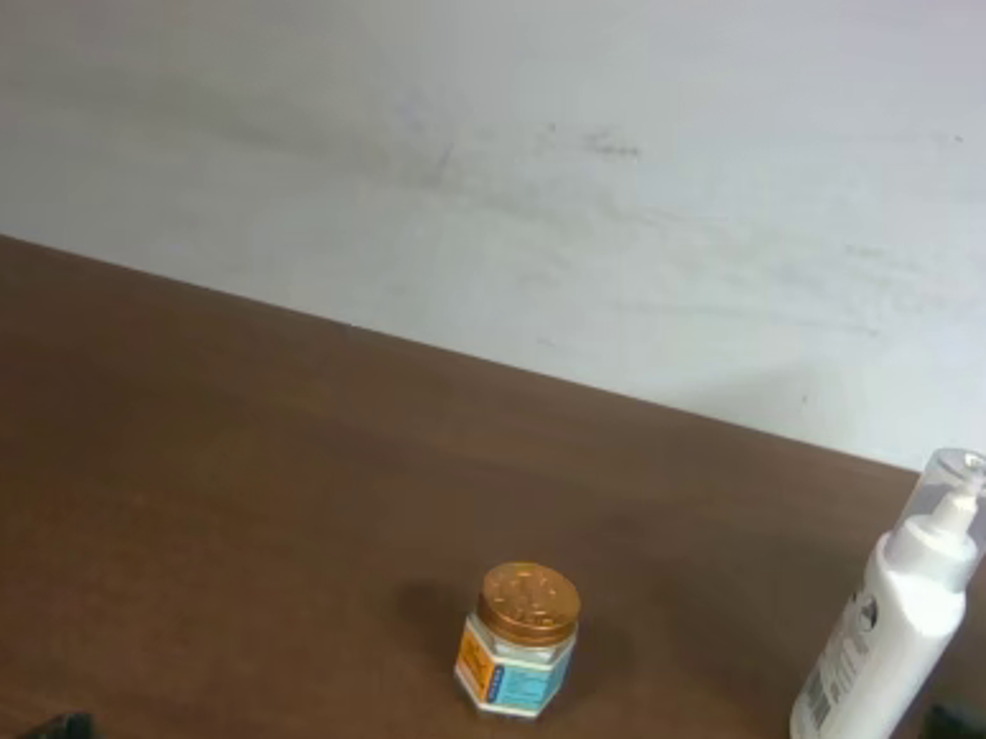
the small gold-lidded jar how wide
(A) 1.6 in
(B) 7.0 in
(C) 3.3 in
A
Actual length of the small gold-lidded jar, please.
(A) 0.9 in
(B) 1.4 in
(C) 2.3 in
C
